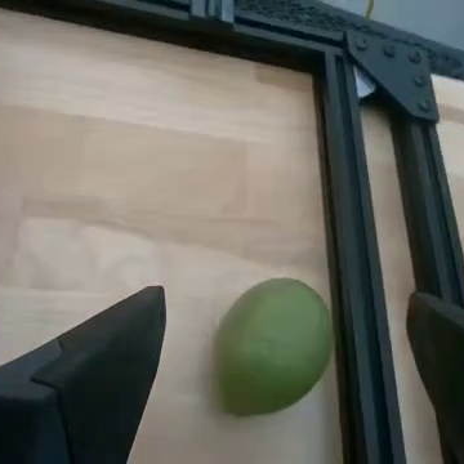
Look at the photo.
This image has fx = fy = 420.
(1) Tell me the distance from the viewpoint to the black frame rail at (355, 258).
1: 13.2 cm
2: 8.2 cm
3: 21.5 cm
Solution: 3
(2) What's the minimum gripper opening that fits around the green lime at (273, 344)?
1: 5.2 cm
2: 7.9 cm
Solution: 1
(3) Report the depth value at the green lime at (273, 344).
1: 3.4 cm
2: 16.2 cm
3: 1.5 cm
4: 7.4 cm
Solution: 2
